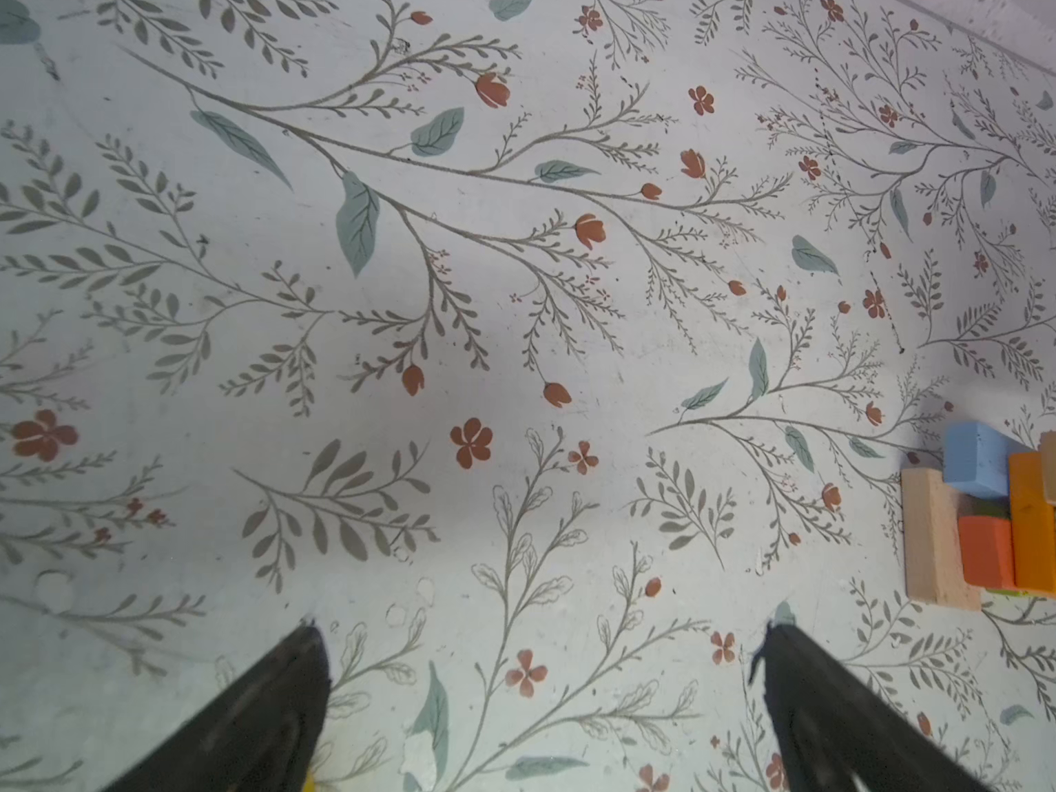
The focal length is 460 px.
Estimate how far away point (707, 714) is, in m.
0.183
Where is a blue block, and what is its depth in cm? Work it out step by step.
Location: (977, 447)
Opposite edges: (963, 491), (994, 429)
Apparent size = √((994 - 963)² + (491 - 429)²) = 69 px
Real size ≈ 3.2 cm
Distance = focal length × real size / apparent size = 460 × 3.2 / 69 = 21.3 cm
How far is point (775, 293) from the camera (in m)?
0.240
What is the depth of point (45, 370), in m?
0.143
